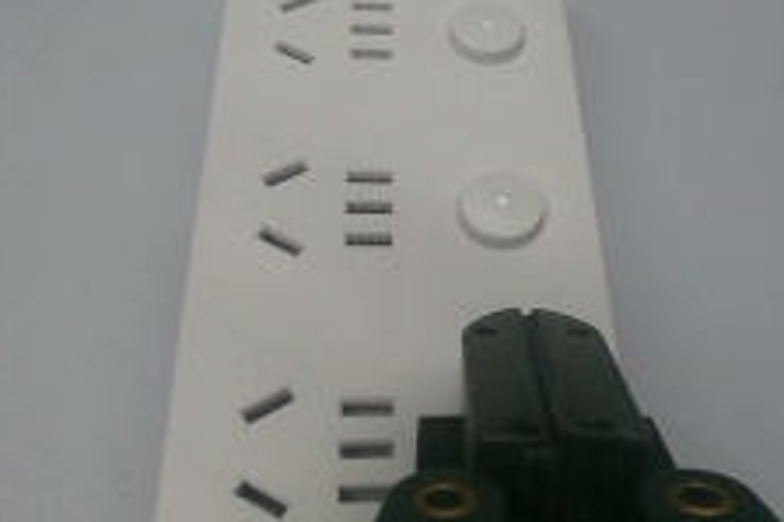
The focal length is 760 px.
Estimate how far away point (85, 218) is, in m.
0.159
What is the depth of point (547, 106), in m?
0.142
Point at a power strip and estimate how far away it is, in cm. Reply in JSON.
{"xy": [397, 215], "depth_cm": 12.7}
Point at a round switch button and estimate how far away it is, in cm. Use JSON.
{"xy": [484, 22], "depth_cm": 14.7}
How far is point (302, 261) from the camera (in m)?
0.122
